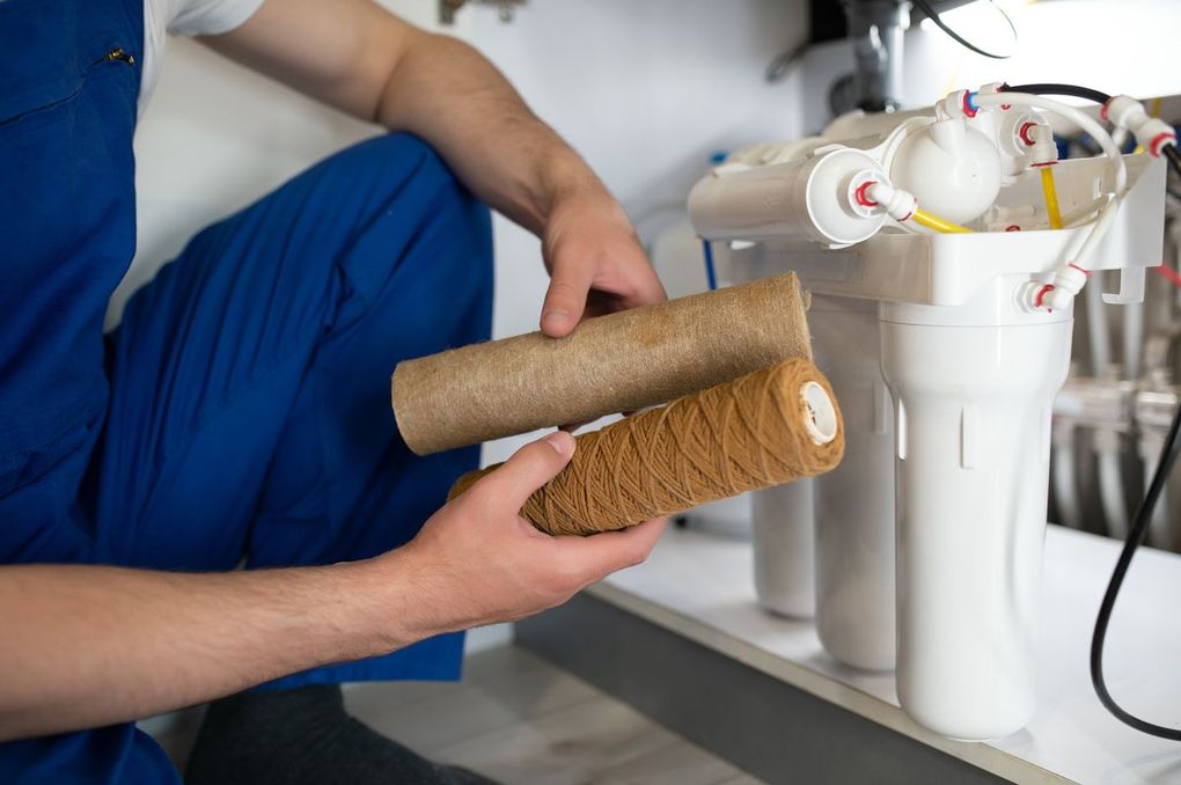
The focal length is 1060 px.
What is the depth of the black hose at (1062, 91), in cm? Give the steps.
Edges: (1003, 84), (1112, 98)
True size ~ 7.5 cm
Size in the image = sqrt((1112 - 1003)**2 + (98 - 84)**2) = 110 px
Distance from the camera = focal length * true size / size in the image = 1060 * 7.5 / 110 = 72.3 cm
